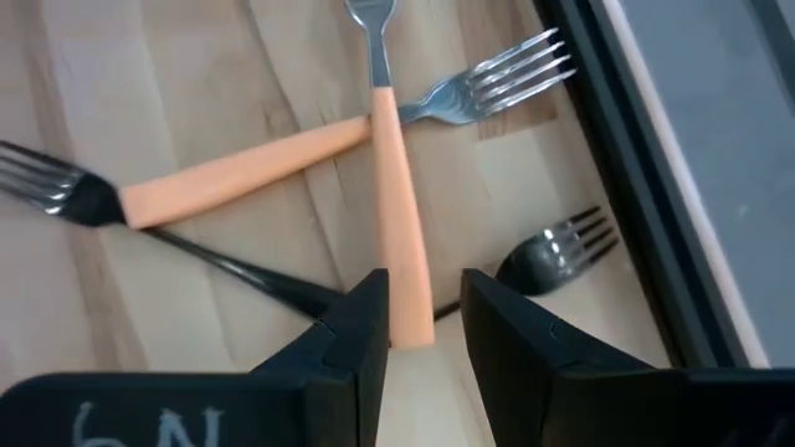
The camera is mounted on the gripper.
Q1. If the gripper must move toward the orange handle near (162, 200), should it shift left or right in this view?
A1. left

Q2. Suppose the picture were reflected as in a mirror. Where would the gripper sit relative to the orange handle, left or right?
A2. left

